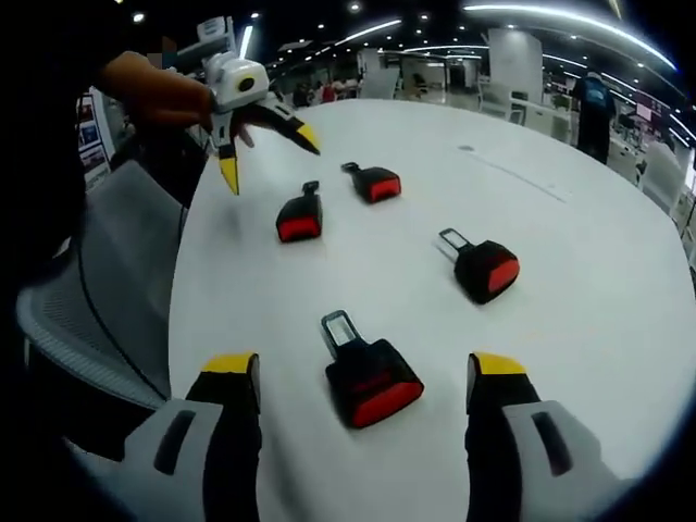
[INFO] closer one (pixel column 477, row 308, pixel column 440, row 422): pixel column 440, row 422
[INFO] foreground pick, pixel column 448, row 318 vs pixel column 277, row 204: pixel column 448, row 318
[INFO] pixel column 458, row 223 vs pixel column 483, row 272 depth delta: 93 millimetres
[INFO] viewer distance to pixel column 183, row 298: 224 millimetres
